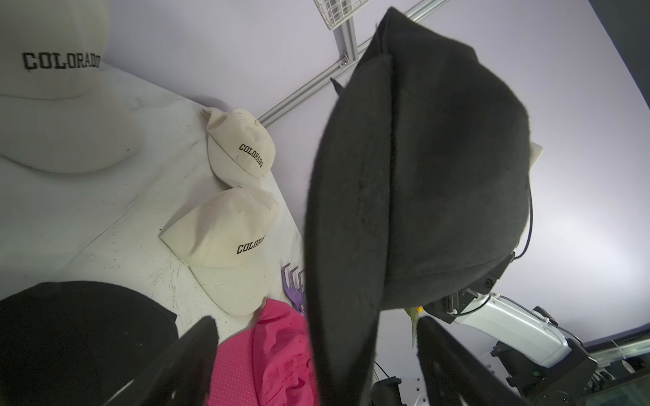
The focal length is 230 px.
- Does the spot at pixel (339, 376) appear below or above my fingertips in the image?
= below
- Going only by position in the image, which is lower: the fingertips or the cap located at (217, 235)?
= the fingertips
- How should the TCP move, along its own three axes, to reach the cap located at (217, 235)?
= left by 15.6 cm, down by 11.6 cm, forward by 22.7 cm
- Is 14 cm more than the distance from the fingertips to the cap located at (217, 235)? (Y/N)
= N
